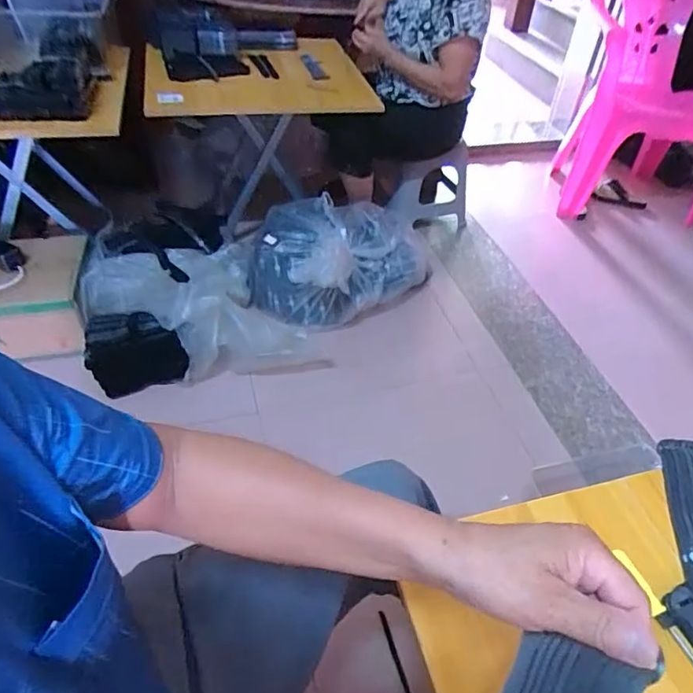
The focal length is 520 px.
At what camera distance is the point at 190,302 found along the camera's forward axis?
1279 millimetres

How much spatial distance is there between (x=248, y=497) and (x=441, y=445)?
1106mm

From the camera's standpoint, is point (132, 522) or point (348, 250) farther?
point (348, 250)

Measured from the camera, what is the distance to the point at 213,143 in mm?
1839

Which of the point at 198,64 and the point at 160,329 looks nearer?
the point at 160,329

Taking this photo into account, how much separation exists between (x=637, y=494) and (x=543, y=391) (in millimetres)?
814

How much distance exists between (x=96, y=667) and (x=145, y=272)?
44.19 inches

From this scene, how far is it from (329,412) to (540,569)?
3.851 ft

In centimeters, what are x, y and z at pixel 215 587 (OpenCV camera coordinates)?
(-12.7, 23.8, 50.7)

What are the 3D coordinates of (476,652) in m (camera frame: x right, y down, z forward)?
(0.116, 0.274, 0.441)

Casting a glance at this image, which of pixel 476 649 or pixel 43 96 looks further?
pixel 43 96

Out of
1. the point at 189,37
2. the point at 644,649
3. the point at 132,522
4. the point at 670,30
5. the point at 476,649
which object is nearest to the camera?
the point at 644,649

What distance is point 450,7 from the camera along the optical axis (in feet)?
4.50

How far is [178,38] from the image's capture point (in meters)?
1.45

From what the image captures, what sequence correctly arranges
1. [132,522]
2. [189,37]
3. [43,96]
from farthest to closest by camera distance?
[189,37]
[43,96]
[132,522]

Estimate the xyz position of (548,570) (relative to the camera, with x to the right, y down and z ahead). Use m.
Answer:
(0.116, 0.129, 0.284)

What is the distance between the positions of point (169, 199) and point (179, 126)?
371 millimetres

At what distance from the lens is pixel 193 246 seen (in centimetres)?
142.0

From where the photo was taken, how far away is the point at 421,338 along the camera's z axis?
4.822 ft

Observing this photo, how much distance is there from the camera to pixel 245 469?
0.38m

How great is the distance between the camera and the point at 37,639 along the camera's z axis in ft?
0.87

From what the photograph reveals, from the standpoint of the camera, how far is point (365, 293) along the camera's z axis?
1.47 meters

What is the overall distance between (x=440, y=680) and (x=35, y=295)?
1329mm
